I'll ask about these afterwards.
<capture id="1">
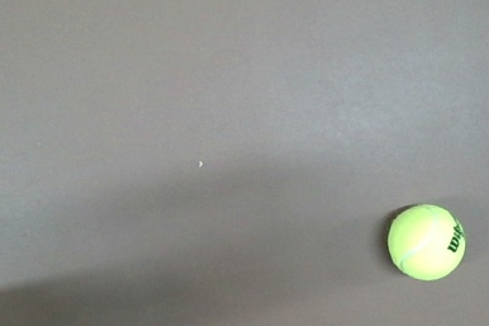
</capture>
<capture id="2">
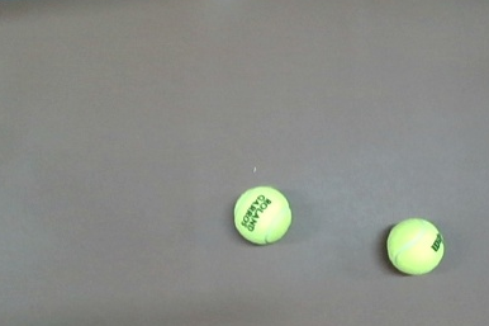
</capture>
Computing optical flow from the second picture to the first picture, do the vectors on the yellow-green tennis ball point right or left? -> right
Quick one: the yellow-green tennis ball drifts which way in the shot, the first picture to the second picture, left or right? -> left
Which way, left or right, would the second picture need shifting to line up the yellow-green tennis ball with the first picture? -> right
